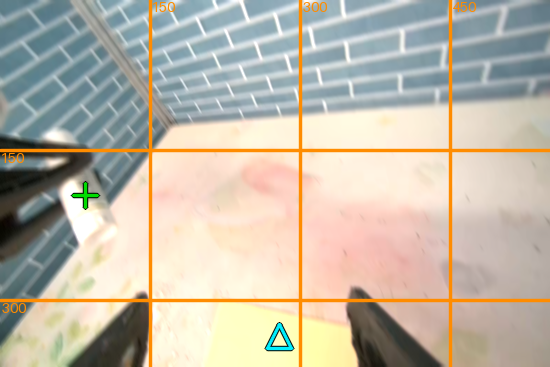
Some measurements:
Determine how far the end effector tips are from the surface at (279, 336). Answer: Distance from the fingertips to the surface at (279, 336): 0.263 m.
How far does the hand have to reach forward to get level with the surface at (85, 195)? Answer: Ignoring sideways offset, the surface at (85, 195) is ahead of the fingertips along the gripper's pointing direction by 0.081 m.
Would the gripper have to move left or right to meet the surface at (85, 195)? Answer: With the gripper as reference, the surface at (85, 195) sits to the left.
